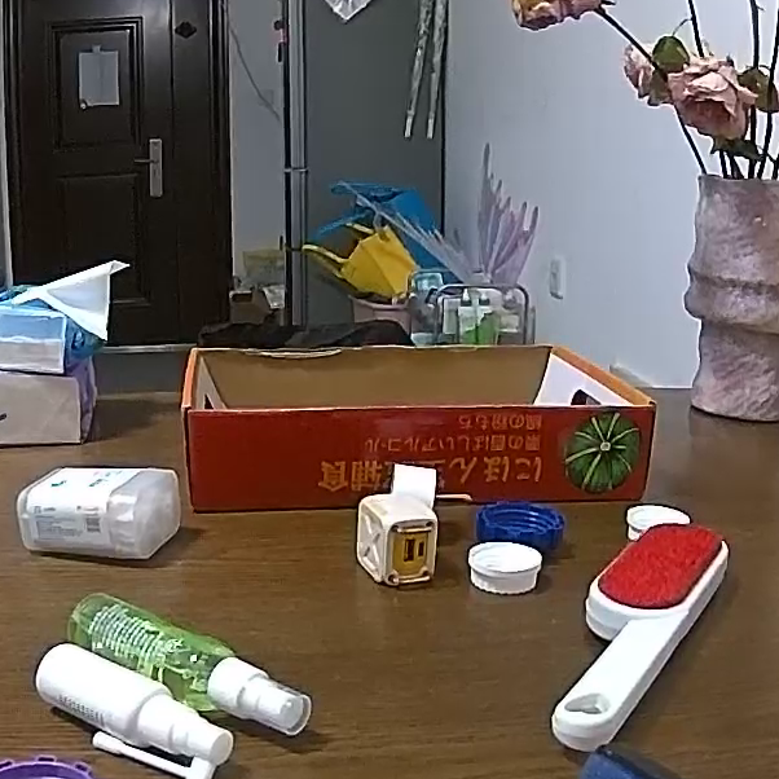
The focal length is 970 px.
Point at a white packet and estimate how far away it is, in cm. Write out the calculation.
Location: (100, 511)
Edge pixels: (16, 514), (181, 514)
Apparent size = 181 - 16 = 165 px
Real size: about 10.2 cm
Depth = focal length * real size / apparent size = 970 * 10.2 / 165 = 60.0 cm
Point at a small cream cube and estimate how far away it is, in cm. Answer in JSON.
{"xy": [400, 544], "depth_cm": 53.1}
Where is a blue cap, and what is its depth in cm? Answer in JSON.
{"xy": [520, 527], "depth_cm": 56.5}
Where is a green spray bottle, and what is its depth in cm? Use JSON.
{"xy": [184, 656], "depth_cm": 41.1}
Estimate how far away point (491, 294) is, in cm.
235.7
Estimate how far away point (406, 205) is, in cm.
292.3
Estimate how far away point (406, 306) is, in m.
2.677
